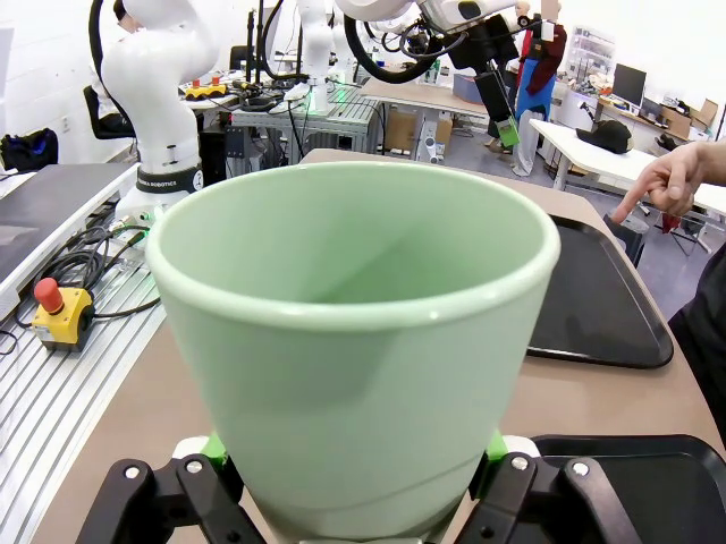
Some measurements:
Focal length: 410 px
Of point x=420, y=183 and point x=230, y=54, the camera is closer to point x=420, y=183.
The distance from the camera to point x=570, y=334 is 0.41 meters.
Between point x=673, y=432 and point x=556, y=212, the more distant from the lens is point x=556, y=212.
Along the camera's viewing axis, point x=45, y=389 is 0.42 meters out.
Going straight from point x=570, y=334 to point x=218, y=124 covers 2.41 meters.
